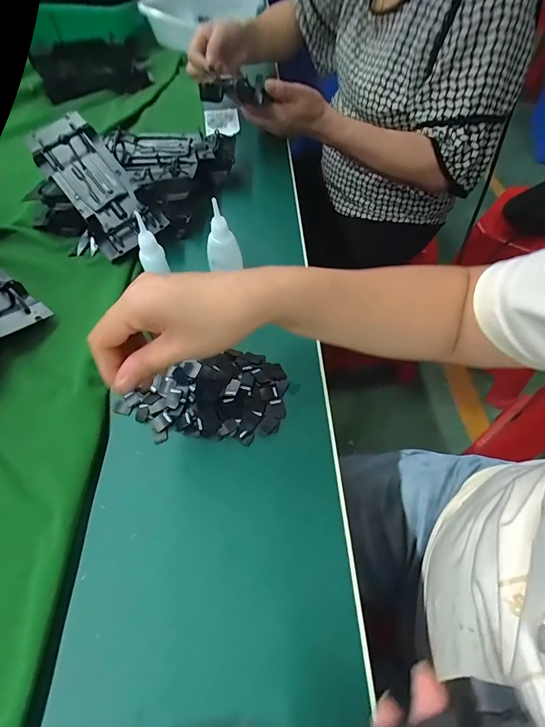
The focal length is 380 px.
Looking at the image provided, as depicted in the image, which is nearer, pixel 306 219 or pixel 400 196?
pixel 400 196

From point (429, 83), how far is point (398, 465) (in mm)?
515

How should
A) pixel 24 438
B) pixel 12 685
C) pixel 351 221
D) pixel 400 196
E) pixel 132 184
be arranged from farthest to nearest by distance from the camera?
1. pixel 351 221
2. pixel 400 196
3. pixel 132 184
4. pixel 24 438
5. pixel 12 685

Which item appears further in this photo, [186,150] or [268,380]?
[186,150]

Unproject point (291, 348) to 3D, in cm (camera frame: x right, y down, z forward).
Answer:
(1.7, -1.3, 33.4)

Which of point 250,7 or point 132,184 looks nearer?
point 132,184

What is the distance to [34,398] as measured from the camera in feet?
1.001

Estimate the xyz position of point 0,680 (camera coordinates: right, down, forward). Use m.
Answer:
(-0.151, 0.175, 0.211)

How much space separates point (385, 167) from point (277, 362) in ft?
1.421

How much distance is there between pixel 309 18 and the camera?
2.187 ft

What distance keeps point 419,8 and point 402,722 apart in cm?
66.9

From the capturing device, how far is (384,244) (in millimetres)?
828

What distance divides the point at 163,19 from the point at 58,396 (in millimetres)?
822

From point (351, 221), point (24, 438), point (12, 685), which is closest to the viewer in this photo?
point (12, 685)

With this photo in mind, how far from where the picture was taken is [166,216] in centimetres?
43.2

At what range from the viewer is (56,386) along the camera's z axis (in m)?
0.310

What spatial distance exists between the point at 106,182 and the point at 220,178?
0.464 feet

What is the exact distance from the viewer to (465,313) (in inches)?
11.86

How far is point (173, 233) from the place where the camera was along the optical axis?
17.18 inches

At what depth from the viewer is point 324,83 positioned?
781 mm

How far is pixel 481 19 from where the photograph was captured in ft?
1.360

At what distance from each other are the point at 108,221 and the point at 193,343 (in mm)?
256

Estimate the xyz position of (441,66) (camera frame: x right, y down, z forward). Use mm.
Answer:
(222, -391, 502)
